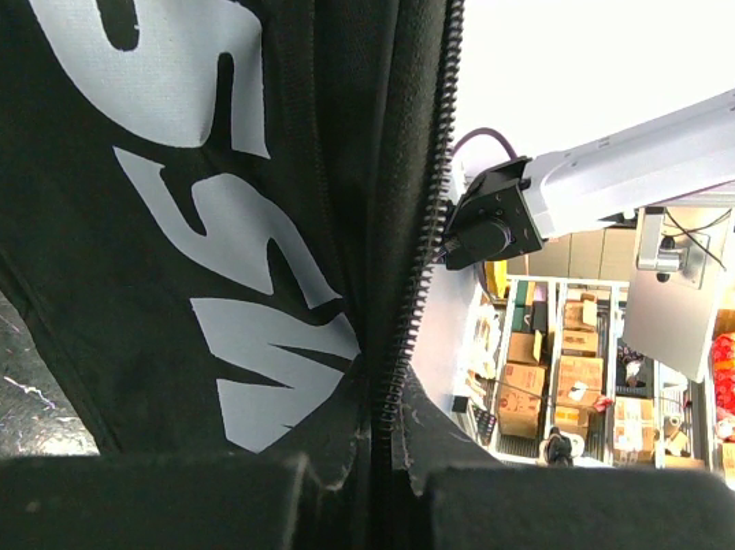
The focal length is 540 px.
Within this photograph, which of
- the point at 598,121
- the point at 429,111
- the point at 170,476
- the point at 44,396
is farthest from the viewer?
the point at 598,121

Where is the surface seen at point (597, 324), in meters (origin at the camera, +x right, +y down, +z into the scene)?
(1.681, 0.366, 3.817)

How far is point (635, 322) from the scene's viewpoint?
1.09 meters

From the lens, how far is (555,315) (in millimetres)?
3965

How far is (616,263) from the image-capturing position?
12.774 feet

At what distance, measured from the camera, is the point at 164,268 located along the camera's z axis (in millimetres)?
177

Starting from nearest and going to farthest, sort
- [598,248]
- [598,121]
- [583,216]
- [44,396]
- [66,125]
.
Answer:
[66,125] → [44,396] → [583,216] → [598,121] → [598,248]

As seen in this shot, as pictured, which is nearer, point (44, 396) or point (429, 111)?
point (429, 111)

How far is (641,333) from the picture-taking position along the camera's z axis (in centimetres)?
107.9

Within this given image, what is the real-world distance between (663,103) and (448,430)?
2.397 feet

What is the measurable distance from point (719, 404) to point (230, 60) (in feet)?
12.31

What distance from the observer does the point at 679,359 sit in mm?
995

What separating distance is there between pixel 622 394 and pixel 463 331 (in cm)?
306.8

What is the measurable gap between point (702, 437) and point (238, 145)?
379.4 cm

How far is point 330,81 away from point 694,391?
3908mm

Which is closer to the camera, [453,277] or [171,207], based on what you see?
[171,207]

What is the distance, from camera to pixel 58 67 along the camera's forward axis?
148mm

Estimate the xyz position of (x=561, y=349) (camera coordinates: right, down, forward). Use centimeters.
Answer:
(141.3, 54.4, 380.4)

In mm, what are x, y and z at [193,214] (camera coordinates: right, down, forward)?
(-52, -18, 164)

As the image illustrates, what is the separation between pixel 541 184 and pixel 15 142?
359 millimetres

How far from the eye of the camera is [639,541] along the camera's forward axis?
0.03 m

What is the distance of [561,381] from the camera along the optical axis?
3655mm

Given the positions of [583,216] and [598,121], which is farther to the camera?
[598,121]
